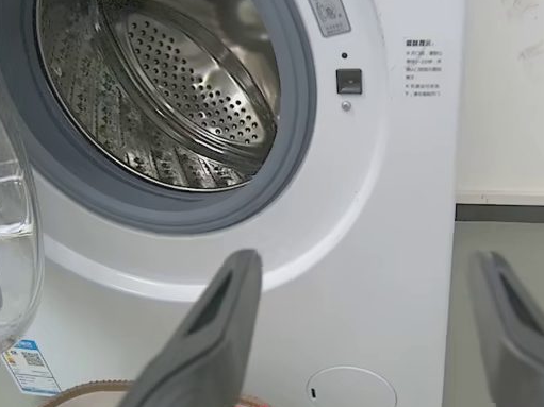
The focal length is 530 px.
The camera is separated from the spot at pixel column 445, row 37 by 15.9 in.
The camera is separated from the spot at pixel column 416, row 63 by 16.5 in.
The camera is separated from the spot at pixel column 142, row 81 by 34.6 in.
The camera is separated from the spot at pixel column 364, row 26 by 17.1 in.
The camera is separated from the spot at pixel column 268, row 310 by 23.4 in.
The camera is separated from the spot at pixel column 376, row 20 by 16.6 in.
